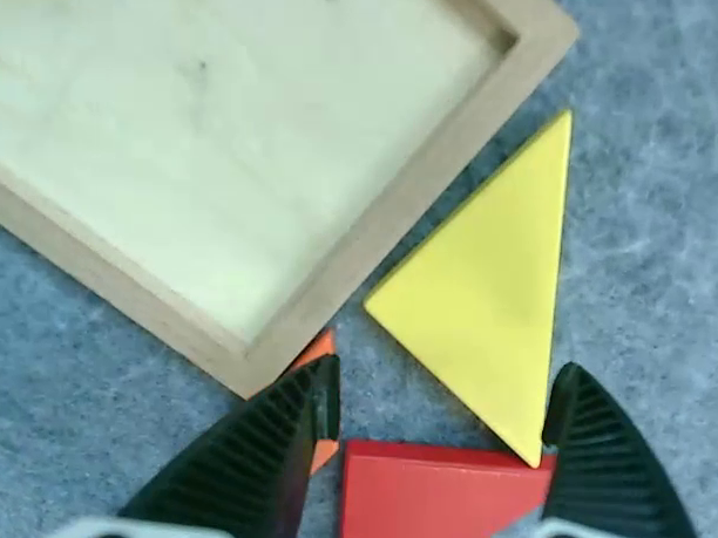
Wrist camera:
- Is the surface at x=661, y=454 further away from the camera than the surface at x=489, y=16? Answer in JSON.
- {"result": true}
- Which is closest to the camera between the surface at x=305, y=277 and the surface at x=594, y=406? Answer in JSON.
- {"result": "surface at x=594, y=406"}
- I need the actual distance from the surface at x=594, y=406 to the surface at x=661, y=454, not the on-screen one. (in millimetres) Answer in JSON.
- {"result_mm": 75}
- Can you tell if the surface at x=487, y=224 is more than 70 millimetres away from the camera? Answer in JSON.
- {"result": true}
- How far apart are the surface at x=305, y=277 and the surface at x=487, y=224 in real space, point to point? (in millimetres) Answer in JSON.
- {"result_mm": 48}
